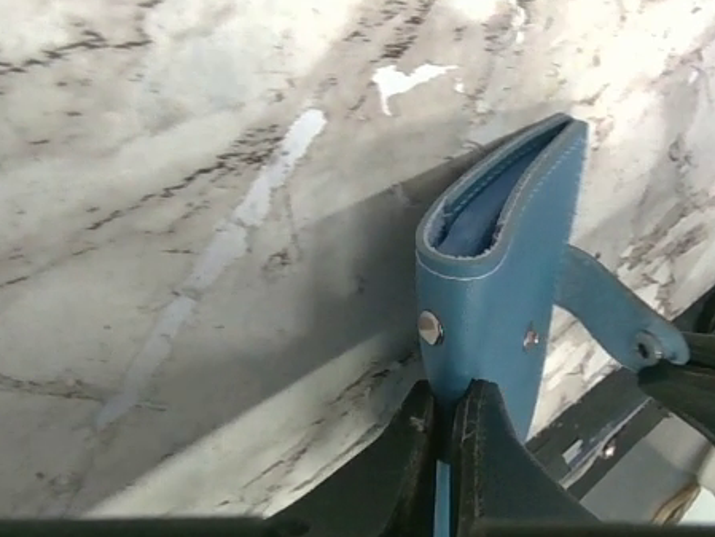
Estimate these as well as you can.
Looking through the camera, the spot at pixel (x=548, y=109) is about 6 inches away.
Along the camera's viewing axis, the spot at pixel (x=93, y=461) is 5 inches out.
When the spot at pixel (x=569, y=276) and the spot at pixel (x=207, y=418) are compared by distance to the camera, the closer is the spot at pixel (x=207, y=418).
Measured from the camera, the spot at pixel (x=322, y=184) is 5 inches away.
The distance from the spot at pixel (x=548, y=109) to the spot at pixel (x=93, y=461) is 5 inches.
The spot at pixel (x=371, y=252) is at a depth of 6 inches.
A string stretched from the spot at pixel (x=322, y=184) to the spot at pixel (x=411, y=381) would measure 3 inches.
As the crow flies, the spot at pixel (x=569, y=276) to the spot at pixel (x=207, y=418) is 4 inches.
